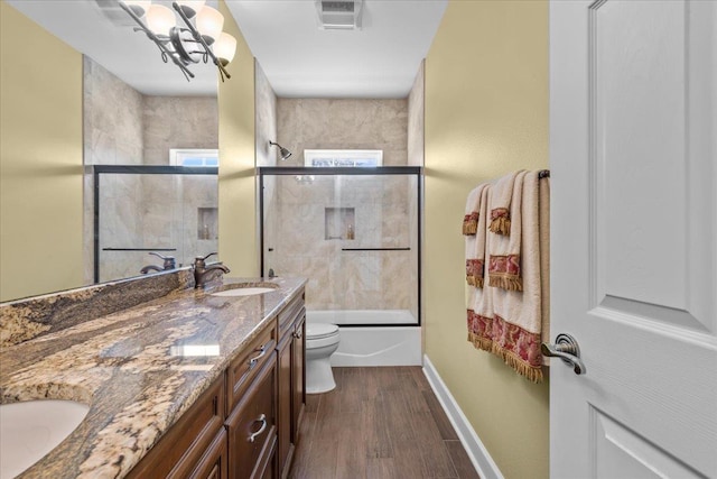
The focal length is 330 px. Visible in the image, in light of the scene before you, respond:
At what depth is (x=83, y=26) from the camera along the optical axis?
1043 millimetres

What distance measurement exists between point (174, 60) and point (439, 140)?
5.63 feet

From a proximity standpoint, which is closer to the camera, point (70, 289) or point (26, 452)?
point (26, 452)

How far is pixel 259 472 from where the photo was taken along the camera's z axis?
1057 millimetres

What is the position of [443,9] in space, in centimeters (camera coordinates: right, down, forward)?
(57, -155, 220)

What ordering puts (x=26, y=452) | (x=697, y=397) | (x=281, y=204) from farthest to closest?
(x=281, y=204)
(x=26, y=452)
(x=697, y=397)

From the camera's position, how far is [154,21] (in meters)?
1.45

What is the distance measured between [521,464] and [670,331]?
1.02 meters

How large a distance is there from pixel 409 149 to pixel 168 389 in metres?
3.32

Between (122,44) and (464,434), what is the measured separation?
7.90 feet

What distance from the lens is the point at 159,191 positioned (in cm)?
149

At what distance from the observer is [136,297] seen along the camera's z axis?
1.30 m

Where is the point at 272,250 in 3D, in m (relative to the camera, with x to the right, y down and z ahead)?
(-0.88, 0.11, 3.34)

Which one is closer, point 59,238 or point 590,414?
point 590,414

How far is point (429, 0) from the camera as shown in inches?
83.6

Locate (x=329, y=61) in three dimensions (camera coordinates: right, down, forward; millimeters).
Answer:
(-249, -1553, 2840)

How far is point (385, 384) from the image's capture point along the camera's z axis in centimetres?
255

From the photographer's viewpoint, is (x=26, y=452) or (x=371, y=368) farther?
(x=371, y=368)

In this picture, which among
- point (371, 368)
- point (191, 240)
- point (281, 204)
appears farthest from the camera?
point (281, 204)

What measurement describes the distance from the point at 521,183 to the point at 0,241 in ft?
4.81

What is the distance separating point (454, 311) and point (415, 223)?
1277 mm

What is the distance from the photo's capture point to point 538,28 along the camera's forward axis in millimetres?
1120

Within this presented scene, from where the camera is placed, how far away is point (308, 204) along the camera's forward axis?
3.51 meters
